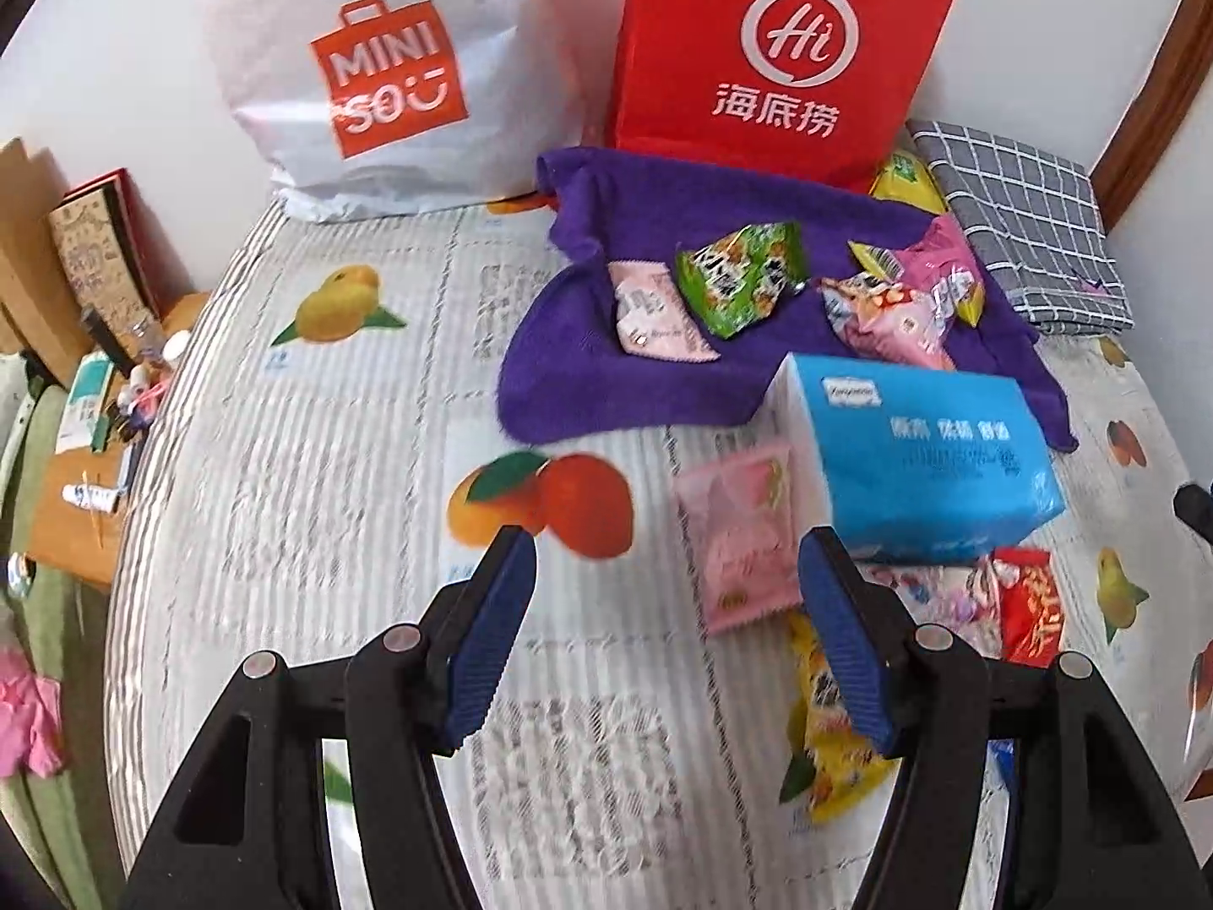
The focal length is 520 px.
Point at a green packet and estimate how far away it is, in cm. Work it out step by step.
Position in the image: (734, 279)
Edge pixels: (686, 301), (805, 256)
Size in pixels = √((805 − 686)² + (301 − 256)²) = 127 px
Actual size ≈ 7.3 cm
Distance = focal length × actual size / size in pixels = 520 × 7.3 / 127 = 29.9 cm
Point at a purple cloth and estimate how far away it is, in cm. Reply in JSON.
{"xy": [570, 382], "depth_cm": 22.6}
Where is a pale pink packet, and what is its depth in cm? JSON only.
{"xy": [734, 500], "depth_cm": 20.7}
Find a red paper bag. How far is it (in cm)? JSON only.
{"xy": [786, 8], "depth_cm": 26.2}
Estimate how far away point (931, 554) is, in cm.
21.3
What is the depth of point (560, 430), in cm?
23.6
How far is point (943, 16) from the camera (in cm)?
26.1
